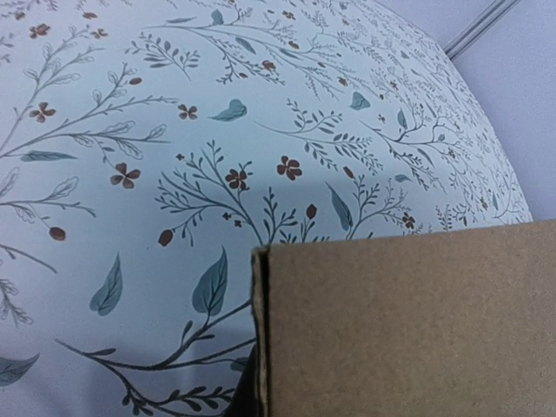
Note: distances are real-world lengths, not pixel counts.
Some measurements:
> How far is the spot at pixel (470,238) away from the spot at pixel (45,27)?
25.3 cm
> Give me the range from the camera to the spot at pixel (496,290).
5.4 cm
> Would you say the spot at pixel (336,108) sits under 14 cm away from the camera?
no
> camera to the spot at pixel (45,27) distance pls
13.5 cm
> So how far away from us is the spot at pixel (108,69) in this picture?
14.6 cm
